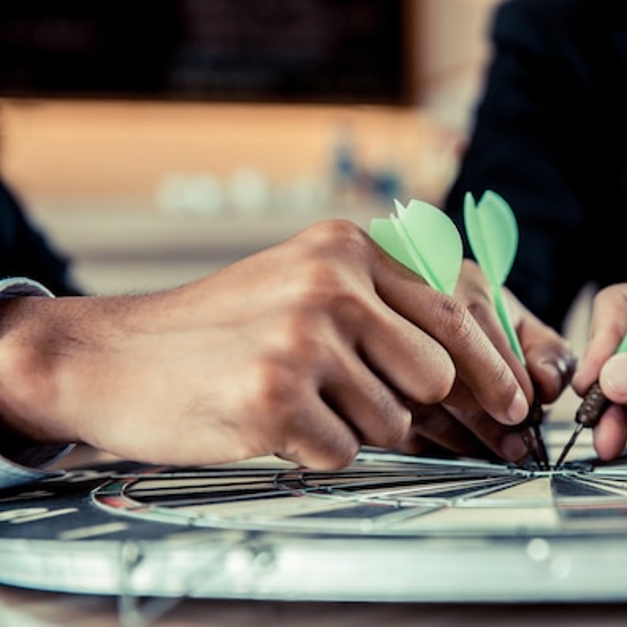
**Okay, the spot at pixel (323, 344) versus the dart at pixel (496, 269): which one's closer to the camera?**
spot at pixel (323, 344)

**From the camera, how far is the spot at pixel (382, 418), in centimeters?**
68

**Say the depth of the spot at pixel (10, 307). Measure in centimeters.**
71

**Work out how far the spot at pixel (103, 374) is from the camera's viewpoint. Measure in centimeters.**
67

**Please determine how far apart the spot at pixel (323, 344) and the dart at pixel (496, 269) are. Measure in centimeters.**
16

